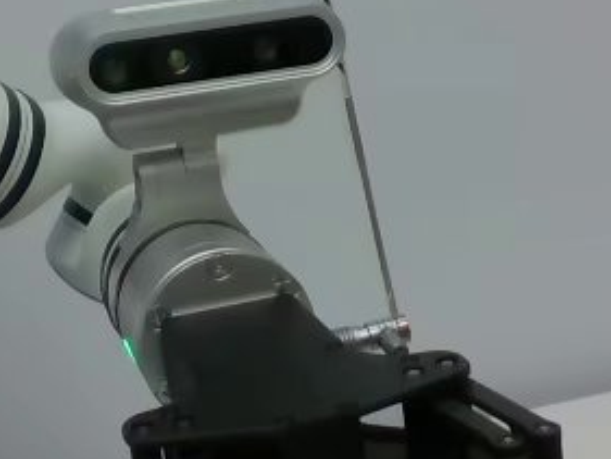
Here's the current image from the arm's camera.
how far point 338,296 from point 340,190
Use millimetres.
68 mm
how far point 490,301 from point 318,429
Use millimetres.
527 mm
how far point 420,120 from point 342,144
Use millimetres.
52 mm
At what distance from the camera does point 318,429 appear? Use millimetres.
344 mm
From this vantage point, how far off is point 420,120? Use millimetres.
838 mm
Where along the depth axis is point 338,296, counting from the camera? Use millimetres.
847 mm
